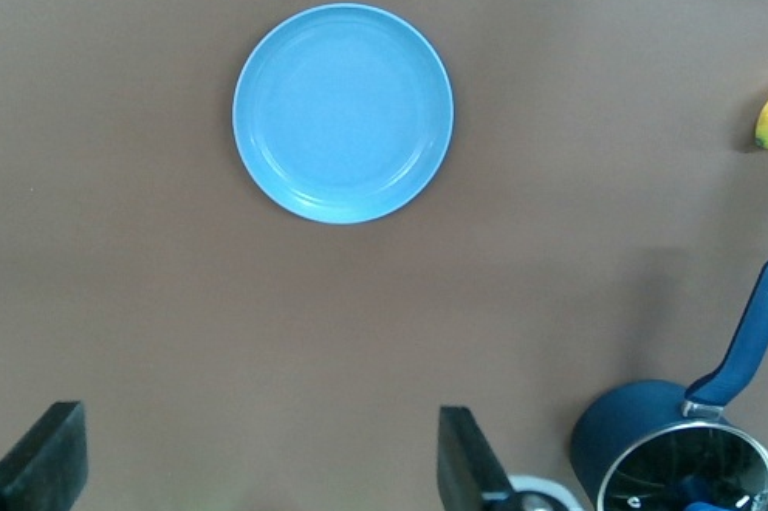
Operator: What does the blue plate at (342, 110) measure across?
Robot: 200 mm
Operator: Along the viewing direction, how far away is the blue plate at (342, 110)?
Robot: 556 mm
